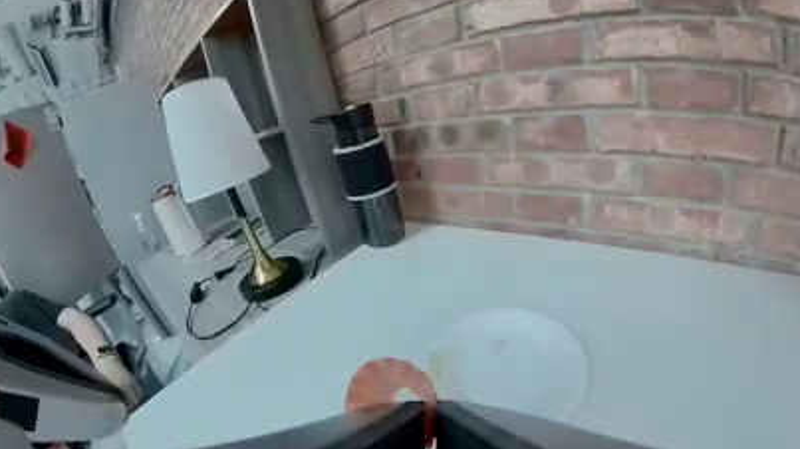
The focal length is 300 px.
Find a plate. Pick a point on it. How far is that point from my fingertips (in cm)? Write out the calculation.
Where the fingertips would meet: pixel (409, 398), depth ≈ 10.7 cm
Plate: pixel (511, 360), depth ≈ 27.7 cm
Forward = object depth - fingertip depth = 27.7 - 10.7 = 17.0 cm
Right of the fingertips ≈ 8.7 cm
Down from the fingertips ≈ 4.8 cm
Total distance = √(forward² + right² + down²) = √(17.0² + 8.7² + 4.8²) = 19.7 cm
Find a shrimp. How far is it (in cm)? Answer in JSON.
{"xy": [384, 384], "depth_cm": 11.6}
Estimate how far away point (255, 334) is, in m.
0.389
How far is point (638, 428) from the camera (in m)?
0.190
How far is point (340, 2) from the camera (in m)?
0.446
